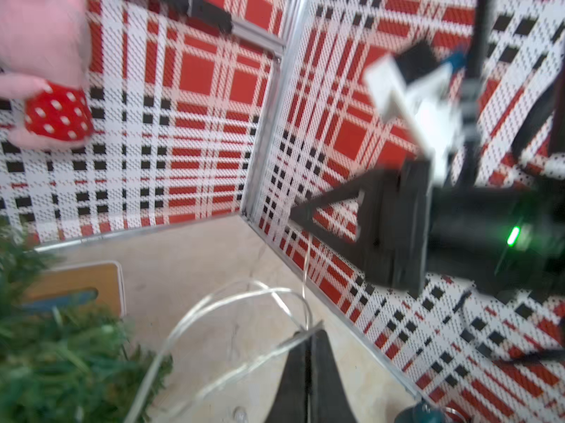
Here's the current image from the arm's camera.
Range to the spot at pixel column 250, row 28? 50.4 cm
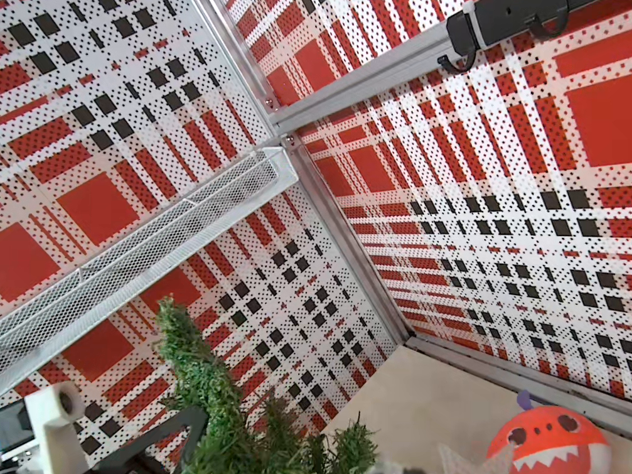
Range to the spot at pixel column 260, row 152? 71.7 cm
